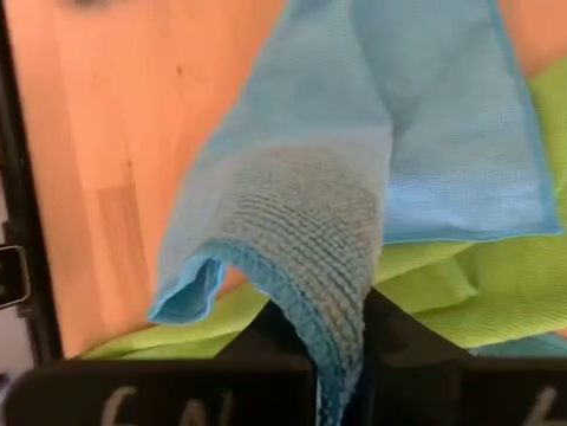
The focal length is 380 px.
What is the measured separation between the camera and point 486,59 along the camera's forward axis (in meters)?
0.20

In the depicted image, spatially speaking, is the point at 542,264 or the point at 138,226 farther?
the point at 138,226

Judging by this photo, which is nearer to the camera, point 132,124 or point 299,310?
point 299,310

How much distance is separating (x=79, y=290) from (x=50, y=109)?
0.14m

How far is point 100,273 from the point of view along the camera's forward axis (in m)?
0.30

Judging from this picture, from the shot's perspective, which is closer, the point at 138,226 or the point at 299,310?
the point at 299,310

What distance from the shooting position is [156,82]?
27.0 centimetres

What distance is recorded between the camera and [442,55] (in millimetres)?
207

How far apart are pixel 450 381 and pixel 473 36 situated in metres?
0.21

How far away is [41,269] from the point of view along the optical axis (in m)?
0.31

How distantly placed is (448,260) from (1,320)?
1.161 ft

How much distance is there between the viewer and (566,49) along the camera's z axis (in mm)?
202

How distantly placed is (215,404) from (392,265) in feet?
0.62

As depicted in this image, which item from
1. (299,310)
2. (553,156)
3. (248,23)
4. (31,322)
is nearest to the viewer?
(299,310)

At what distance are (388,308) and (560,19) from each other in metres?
0.22

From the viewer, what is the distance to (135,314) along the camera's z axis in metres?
0.29

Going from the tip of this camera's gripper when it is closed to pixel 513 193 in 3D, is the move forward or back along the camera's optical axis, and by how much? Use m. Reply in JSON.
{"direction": "forward", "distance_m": 0.080}

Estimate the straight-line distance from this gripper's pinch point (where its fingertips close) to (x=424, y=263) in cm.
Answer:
11.9

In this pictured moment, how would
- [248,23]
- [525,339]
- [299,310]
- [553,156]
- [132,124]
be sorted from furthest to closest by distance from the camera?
[132,124] → [248,23] → [525,339] → [553,156] → [299,310]

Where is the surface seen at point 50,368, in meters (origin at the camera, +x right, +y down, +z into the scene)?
(-0.021, 0.014, 0.034)

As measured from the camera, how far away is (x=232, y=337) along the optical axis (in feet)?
0.83

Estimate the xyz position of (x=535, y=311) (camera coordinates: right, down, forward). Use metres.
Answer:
(0.134, 0.052, 0.201)

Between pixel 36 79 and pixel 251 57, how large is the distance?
7.07 inches

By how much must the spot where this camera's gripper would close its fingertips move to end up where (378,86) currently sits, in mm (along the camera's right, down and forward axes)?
(42, -88, 103)

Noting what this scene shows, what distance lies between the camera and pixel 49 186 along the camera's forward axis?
305mm

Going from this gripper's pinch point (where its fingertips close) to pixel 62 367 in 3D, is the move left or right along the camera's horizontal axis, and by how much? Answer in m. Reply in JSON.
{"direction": "left", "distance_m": 0.031}

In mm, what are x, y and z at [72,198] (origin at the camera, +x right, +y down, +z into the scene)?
(-165, -12, 299)
